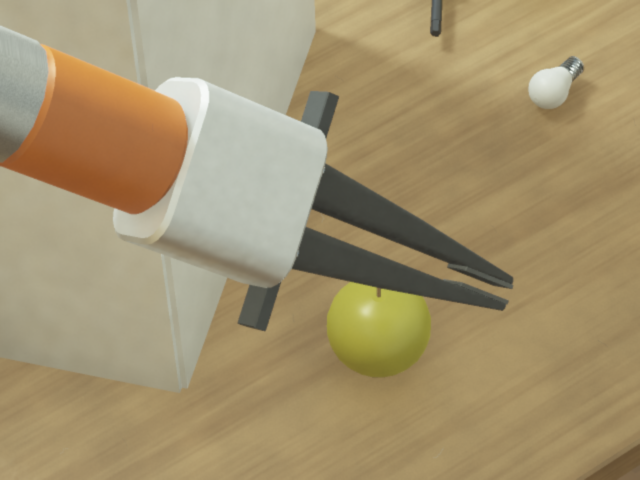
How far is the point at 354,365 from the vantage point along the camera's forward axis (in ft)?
3.797

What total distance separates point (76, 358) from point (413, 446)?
20.6 centimetres

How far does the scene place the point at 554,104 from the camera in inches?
51.29

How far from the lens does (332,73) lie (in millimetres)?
1341

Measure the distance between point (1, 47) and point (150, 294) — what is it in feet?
1.411

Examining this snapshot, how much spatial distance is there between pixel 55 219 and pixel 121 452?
0.158 meters

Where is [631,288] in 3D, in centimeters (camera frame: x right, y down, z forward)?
(19.1, 3.0, 122.1)

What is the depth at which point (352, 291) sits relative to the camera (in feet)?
3.795

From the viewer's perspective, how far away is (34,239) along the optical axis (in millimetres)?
1096

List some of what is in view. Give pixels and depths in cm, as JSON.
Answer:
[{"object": "bulb", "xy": [554, 83], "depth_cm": 129.7}]

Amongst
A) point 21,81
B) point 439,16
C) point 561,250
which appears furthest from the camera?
point 439,16

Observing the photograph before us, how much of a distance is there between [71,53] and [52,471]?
289 millimetres

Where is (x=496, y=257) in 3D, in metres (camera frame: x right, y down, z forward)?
(0.110, 0.011, 1.238)

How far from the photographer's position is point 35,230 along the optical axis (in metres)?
1.089

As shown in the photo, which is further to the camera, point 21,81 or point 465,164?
point 465,164

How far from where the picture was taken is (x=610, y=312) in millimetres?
1209

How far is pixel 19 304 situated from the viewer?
1149 millimetres
